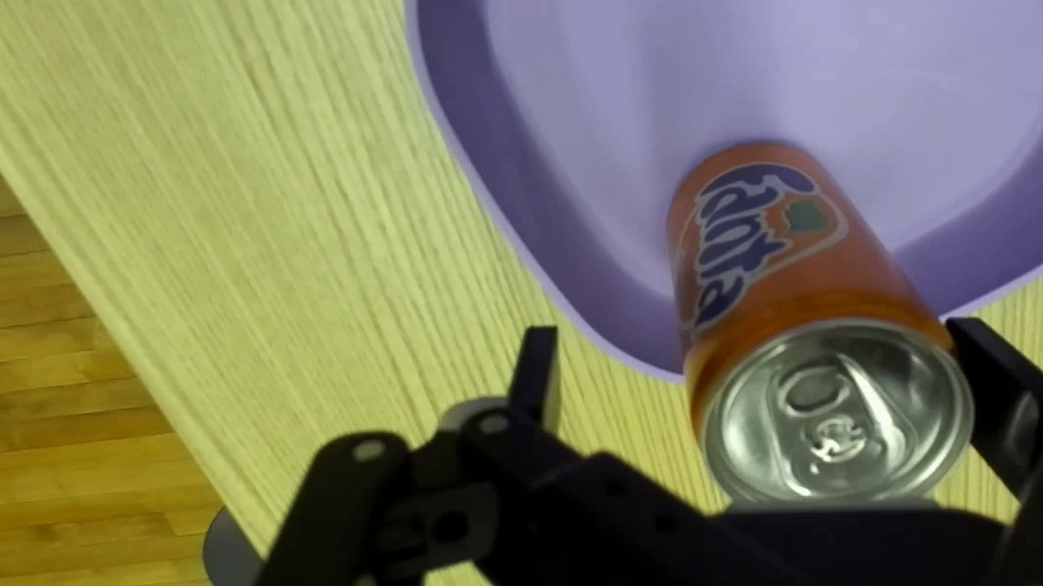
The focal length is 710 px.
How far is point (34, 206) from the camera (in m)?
0.24
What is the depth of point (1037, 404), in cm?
12.6
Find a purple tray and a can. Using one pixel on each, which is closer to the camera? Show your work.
Purple tray: at (956, 57), depth ~ 20.7 cm
Can: at (827, 386), depth ~ 13.9 cm
Compare the depths: 13.9 < 20.7
Closer to the camera: can
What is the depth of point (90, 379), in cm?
114.5
